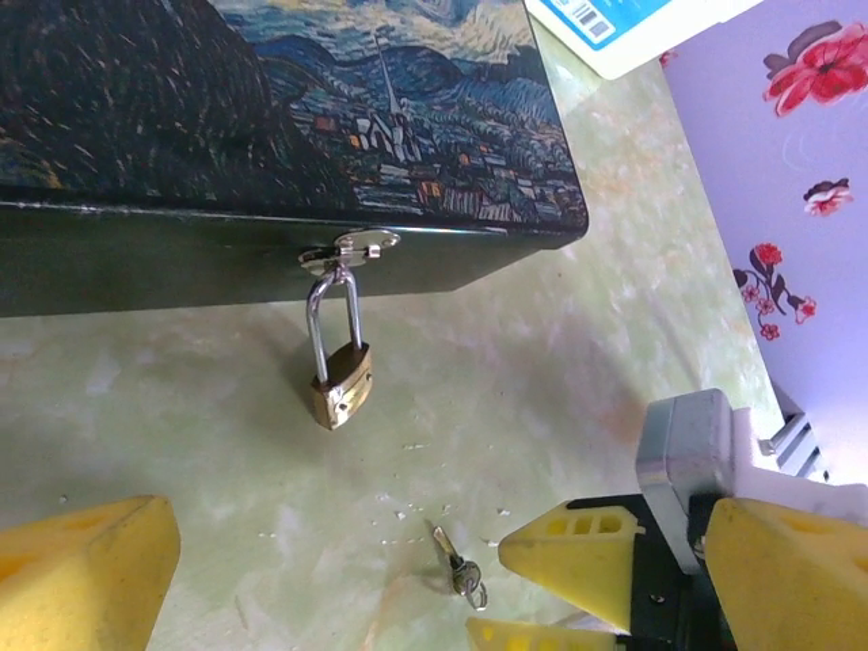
Relative move from jaws to the metal hasp at column 350, row 248?
left by 2.8 cm, up by 1.3 cm and forward by 8.5 cm
Give the distance from the end effector fingertips to the padlock at column 339, row 385.
~11.4 cm
Is the starry-night tin at column 204, row 122 left or right of the gripper, and by how much?
left by 5.9 cm
What's the vertical misalignment between the gripper heading and the starry-night tin at column 204, row 122, seen in the wrist cam?
up by 5.3 cm
Give me the depth of the starry-night tin at column 204, row 122.
~13.0 cm
